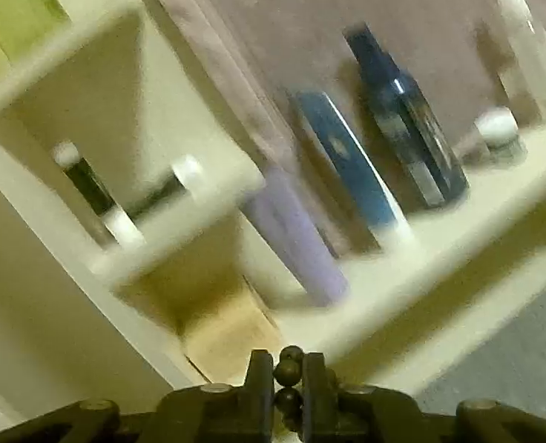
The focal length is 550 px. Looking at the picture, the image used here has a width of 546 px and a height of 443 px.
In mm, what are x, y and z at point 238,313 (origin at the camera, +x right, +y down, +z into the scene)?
(-24, 63, 376)

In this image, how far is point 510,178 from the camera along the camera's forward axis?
390mm

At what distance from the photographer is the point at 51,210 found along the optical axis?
322 mm

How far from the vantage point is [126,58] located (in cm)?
37.2

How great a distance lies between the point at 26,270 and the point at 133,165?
121mm

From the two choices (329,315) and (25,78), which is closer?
(25,78)

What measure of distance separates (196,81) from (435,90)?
184 millimetres

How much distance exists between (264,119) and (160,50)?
0.090 meters

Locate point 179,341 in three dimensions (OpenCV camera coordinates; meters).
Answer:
(-0.068, 0.086, 0.387)

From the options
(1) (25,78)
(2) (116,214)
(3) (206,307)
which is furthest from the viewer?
(3) (206,307)

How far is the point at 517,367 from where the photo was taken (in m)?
0.359

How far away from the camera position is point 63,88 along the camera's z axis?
0.365 meters

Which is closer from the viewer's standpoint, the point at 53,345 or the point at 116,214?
the point at 116,214

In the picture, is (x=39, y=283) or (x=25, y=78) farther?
(x=39, y=283)

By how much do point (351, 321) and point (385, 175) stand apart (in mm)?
118

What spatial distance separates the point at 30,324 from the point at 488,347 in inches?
14.12

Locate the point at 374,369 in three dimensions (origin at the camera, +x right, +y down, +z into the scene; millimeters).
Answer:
(86, 126, 455)

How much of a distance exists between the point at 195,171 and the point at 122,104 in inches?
3.41

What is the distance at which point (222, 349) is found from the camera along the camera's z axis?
0.375m

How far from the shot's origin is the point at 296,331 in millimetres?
392

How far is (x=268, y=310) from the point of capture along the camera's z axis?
17.00 inches

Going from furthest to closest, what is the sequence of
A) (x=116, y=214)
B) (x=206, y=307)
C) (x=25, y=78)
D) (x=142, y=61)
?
(x=206, y=307)
(x=142, y=61)
(x=116, y=214)
(x=25, y=78)

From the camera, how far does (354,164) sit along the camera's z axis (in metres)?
0.378
